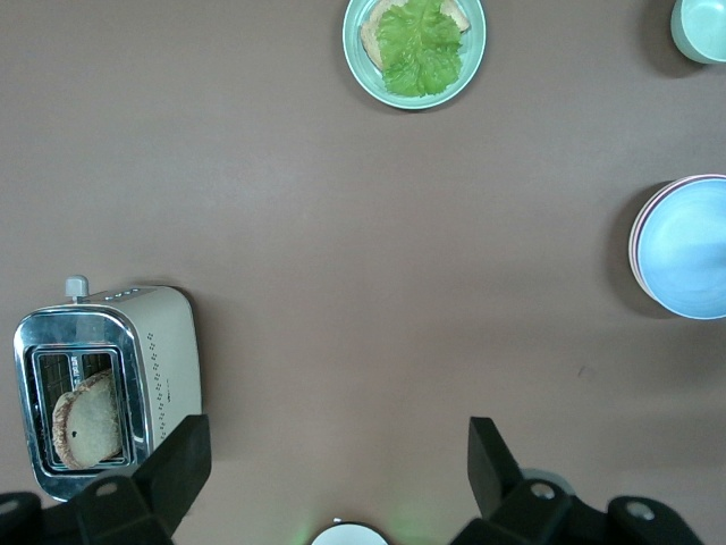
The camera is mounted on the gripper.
(1) At what distance from the camera does the spot at pixel <356, 343> appear?
A. 45.0 centimetres
B. 68.9 centimetres
C. 29.5 centimetres
Solution: B.
(2) depth from camera for the spot at pixel <615, 514>
A. 9.7 centimetres
B. 4.7 centimetres
C. 20.3 centimetres
D. 42.3 centimetres
Solution: A.
(3) please estimate depth for the spot at pixel <226, 295>
A. 31.9 centimetres
B. 68.2 centimetres
Solution: B.
(4) How far is the spot at pixel <226, 295> to the spot at pixel <356, 343>?
A. 30.3 centimetres
B. 21.6 centimetres
Solution: B.
(5) how far is the spot at pixel <229, 273> from the spot at pixel <633, 102> in real life
A. 65.3 centimetres
B. 134.5 centimetres
Solution: A.
(6) What's the spatial distance between the spot at pixel <518, 61> and the spot at pixel <615, 514>?
A. 66.9 centimetres
B. 134.5 centimetres
Solution: A.
(7) If I'm looking through this camera, how far away is the spot at pixel <229, 273>?
A. 138.1 centimetres
B. 33.2 centimetres
C. 67.7 centimetres
Solution: C.
